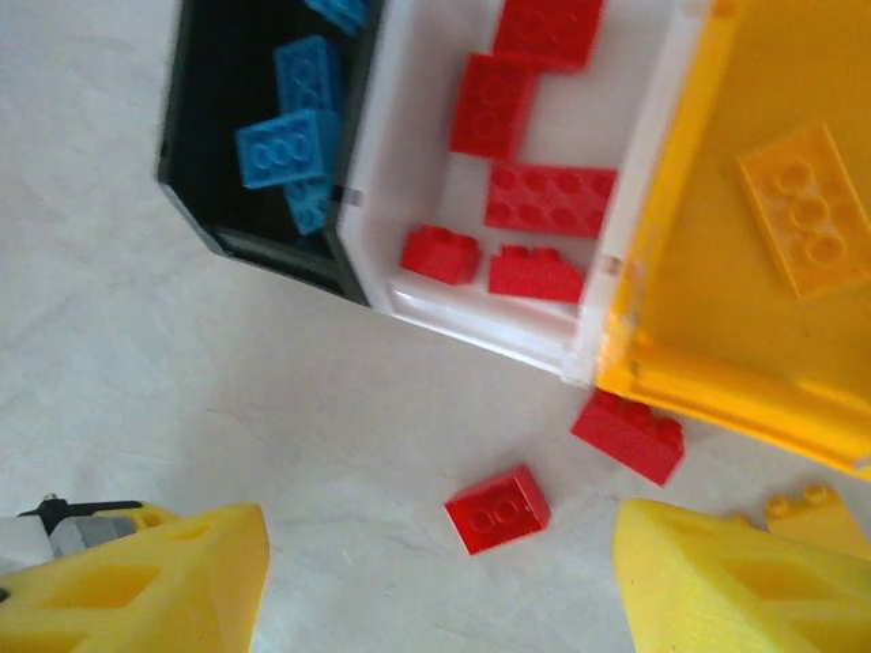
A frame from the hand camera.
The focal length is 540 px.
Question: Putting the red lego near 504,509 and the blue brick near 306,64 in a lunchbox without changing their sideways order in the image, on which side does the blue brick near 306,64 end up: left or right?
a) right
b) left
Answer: b

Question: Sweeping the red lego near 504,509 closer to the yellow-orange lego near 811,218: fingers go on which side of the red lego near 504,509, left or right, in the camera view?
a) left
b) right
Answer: a

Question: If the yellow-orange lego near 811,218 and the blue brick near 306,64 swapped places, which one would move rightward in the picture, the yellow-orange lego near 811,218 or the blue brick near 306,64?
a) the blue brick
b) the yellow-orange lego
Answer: a

